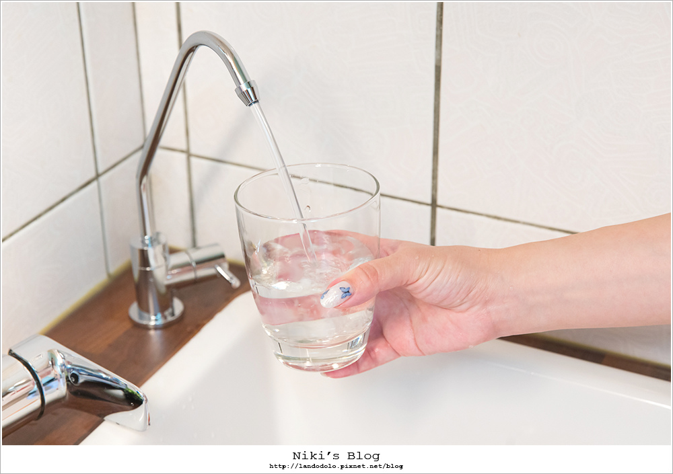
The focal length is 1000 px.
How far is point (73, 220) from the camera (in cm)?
70.4
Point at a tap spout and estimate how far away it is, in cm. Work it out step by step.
Pixel: (168, 101)
Edge pixels: (142, 234), (223, 39)
Size in pixels = √((223 − 142)² + (234 − 39)²) = 211 px
True size ≈ 13.4 cm
Depth = focal length × true size / size in pixels = 1000 × 13.4 / 211 = 63.5 cm
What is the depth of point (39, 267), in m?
0.679
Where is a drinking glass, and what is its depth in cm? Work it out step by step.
Pixel: (309, 258)
Edge pixels: (307, 165), (315, 371)
Size in pixels = √((315 − 307)² + (371 − 165)²) = 206 px
True size ≈ 11.7 cm
Depth = focal length × true size / size in pixels = 1000 × 11.7 / 206 = 56.8 cm
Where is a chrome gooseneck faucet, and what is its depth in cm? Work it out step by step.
Pixel: (151, 241)
Edge pixels: (155, 325), (207, 33)
Size in pixels = √((207 − 155)² + (325 − 33)²) = 297 px
True size ≈ 20.9 cm
Depth = focal length × true size / size in pixels = 1000 × 20.9 / 297 = 70.4 cm
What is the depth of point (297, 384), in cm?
69.5
